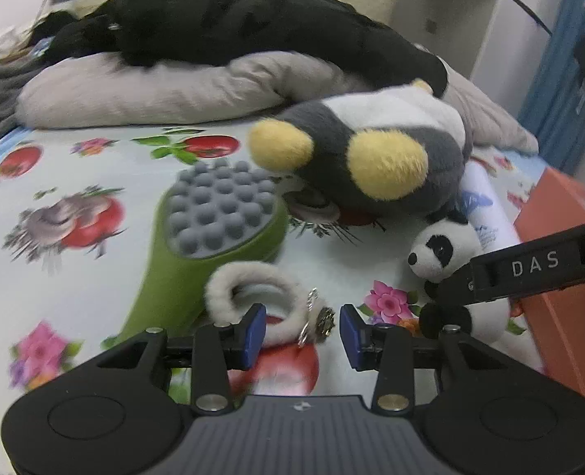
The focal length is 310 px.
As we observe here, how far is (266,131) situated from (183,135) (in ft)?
0.54

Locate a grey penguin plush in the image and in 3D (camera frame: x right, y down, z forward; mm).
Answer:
(370,159), at (51, -52, 193)

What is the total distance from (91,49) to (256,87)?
0.39 m

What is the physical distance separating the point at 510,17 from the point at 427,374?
2178 mm

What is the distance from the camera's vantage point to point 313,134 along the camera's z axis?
0.816 feet

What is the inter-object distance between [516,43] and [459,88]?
54.66 inches

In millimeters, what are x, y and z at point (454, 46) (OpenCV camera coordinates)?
(1052, -1265, 1521)

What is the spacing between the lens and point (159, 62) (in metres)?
0.41

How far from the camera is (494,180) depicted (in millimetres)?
468

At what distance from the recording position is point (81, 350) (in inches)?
5.89

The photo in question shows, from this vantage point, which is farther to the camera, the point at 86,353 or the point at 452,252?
the point at 452,252

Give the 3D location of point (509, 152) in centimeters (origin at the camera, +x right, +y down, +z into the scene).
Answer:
(55.6, -22.2, 62.3)

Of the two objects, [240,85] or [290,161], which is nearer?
[290,161]

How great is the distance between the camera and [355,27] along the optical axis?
0.38 meters

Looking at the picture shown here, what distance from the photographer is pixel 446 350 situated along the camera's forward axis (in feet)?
0.26

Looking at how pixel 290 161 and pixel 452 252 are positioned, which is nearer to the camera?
pixel 452 252

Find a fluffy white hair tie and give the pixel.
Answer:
(259, 294)

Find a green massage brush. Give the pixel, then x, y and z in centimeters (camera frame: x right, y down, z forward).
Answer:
[218,229], at (-4.6, -0.5, 19.0)

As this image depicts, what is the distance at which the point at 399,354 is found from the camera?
82 millimetres

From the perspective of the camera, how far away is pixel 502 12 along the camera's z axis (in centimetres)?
113.3
